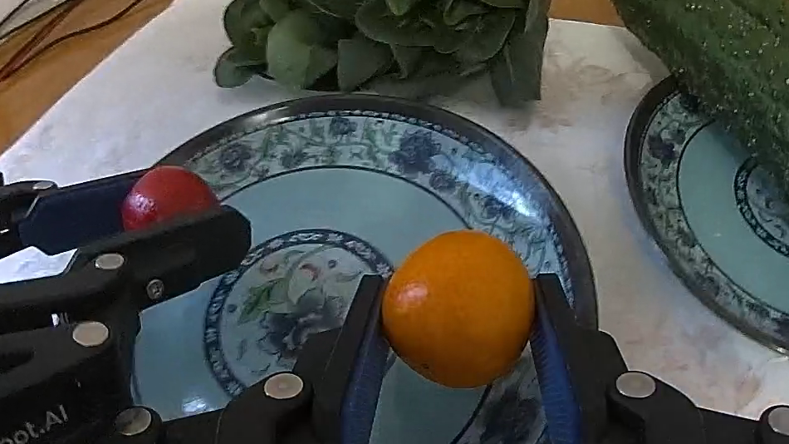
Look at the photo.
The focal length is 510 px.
Prompt: How much jaw opening does the orange near 459,303 require? [cm] A rough figure will do. Format: JSON
Response: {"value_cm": 3}

Prompt: Figure out whether the plate near 339,182 or the orange near 459,303 is nearer the camera. Format: JSON
Response: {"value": "orange"}

